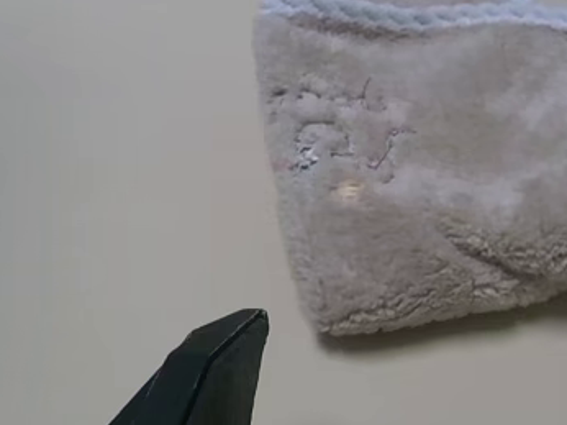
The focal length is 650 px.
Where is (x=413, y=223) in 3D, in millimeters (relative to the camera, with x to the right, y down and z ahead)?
(38, 3, 186)

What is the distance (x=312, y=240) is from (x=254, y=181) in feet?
0.126

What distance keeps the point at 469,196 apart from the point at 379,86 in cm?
6.5

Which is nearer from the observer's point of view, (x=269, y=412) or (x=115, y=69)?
(x=269, y=412)

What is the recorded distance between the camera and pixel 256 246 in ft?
0.643

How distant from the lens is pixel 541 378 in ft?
0.537

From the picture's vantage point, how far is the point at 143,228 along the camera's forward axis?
200 millimetres

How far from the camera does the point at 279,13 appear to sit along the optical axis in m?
0.259

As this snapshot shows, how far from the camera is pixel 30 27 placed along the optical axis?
0.924ft

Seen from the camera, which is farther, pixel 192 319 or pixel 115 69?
pixel 115 69

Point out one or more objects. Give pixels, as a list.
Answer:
- small embroidered motif (336, 135)

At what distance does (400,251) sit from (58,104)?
0.136 m

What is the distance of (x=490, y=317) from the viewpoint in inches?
7.02

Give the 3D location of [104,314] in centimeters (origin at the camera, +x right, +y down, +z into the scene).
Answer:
(-4.7, 2.7, 17.7)

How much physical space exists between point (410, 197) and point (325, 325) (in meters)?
0.047

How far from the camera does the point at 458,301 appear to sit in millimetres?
174

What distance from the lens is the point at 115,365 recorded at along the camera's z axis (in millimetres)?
165
